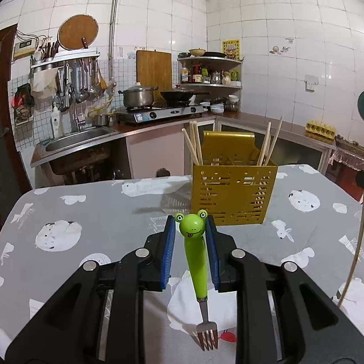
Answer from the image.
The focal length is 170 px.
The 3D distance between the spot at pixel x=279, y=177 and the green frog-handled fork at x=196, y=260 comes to 47.0 centimeters.
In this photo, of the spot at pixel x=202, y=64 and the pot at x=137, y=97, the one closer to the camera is the pot at x=137, y=97.
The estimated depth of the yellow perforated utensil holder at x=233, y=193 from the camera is 29.4 centimeters.
